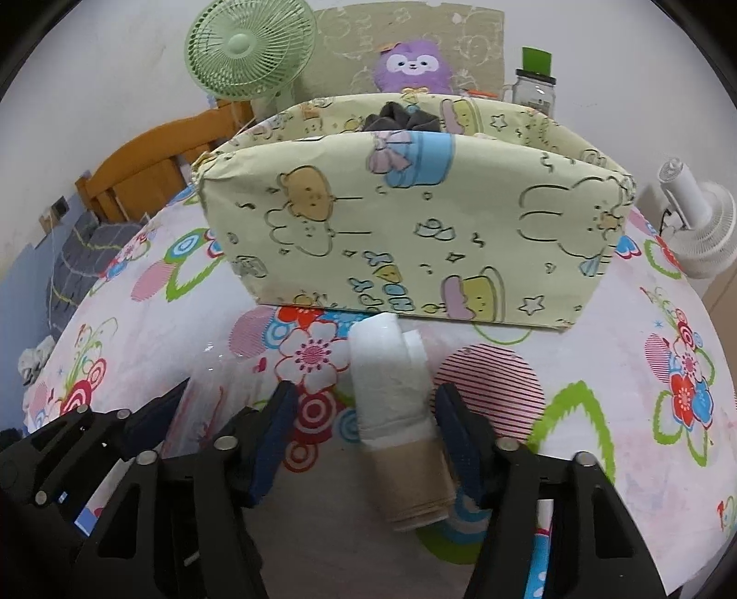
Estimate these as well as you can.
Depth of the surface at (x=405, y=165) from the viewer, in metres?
The z-distance from the camera to the surface at (x=405, y=165) is 0.084 m.
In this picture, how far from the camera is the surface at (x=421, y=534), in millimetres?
The estimated depth of the surface at (x=421, y=534) from the camera is 87 mm.
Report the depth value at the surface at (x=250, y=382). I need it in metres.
The distance from the camera to the surface at (x=250, y=382) is 0.140 m.
